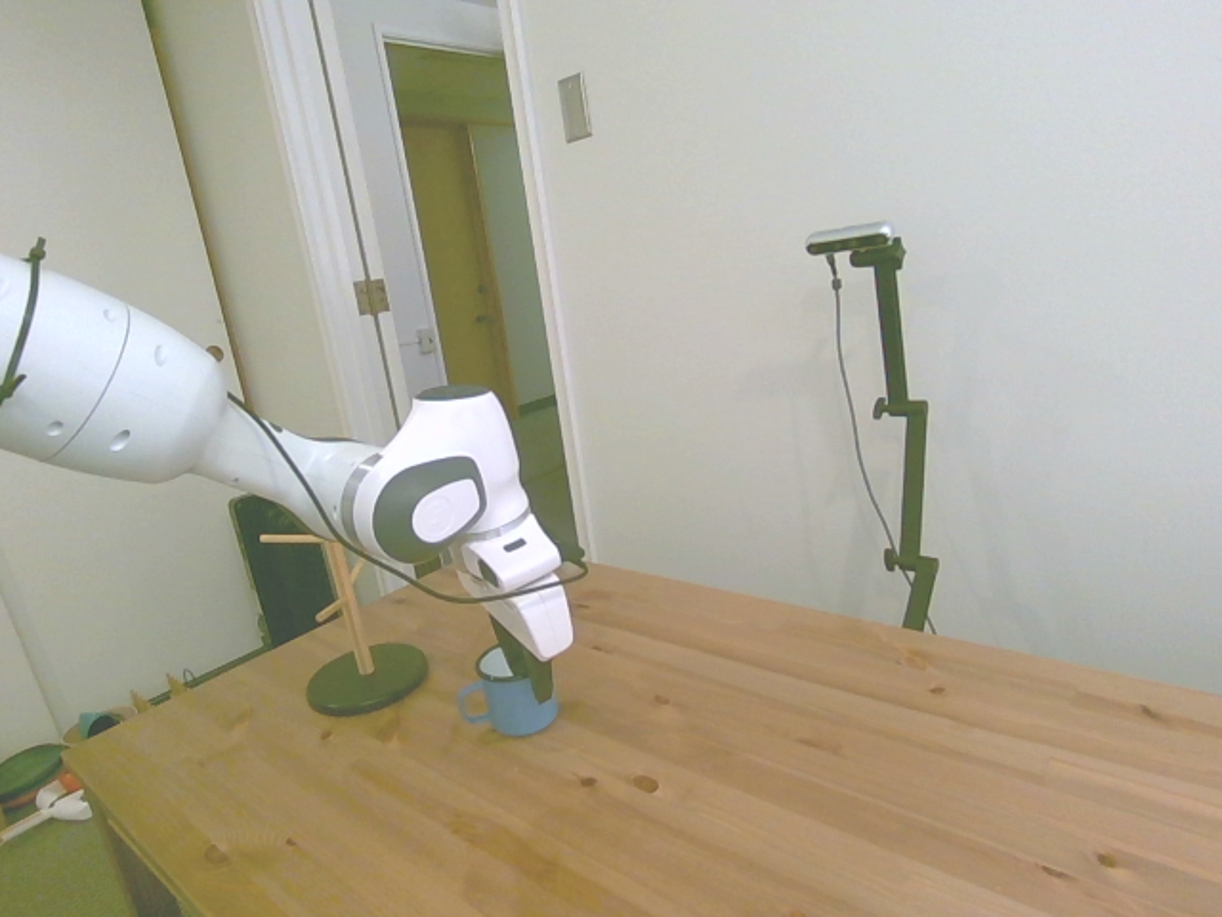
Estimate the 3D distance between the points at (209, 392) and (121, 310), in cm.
6.7
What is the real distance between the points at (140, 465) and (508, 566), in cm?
30.9
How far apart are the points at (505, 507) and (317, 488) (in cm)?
16.6
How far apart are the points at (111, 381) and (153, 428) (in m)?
0.035
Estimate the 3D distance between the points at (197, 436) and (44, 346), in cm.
9.9
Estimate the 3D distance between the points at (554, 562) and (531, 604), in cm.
4.3
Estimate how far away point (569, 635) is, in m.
0.710
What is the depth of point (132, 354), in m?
0.448
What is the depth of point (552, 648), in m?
0.702
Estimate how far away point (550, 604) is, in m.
0.696
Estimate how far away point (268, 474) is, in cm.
64.4
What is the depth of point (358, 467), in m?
0.648
